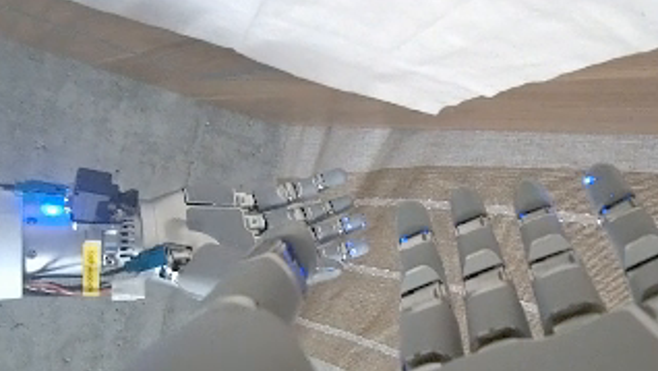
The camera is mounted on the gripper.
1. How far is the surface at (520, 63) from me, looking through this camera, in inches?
13.8 in
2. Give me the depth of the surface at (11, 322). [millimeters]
821 mm
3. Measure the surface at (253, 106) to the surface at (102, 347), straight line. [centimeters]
48.4 cm
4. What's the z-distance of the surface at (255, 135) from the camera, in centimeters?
104.6 cm
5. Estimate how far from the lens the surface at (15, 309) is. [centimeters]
82.3 cm
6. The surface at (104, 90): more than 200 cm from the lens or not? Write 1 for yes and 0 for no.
0
